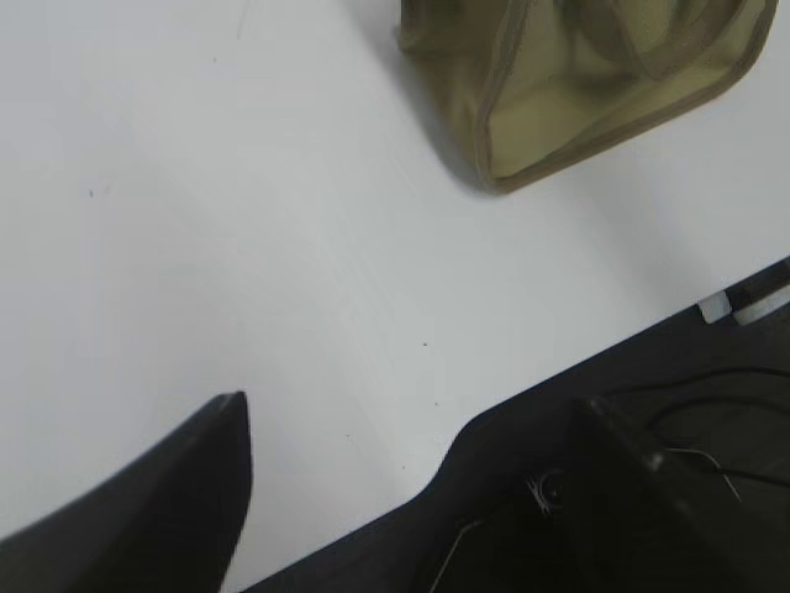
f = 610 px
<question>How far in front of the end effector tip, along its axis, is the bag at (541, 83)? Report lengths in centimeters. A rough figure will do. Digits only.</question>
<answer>26</answer>
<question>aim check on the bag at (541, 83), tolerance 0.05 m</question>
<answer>nope</answer>
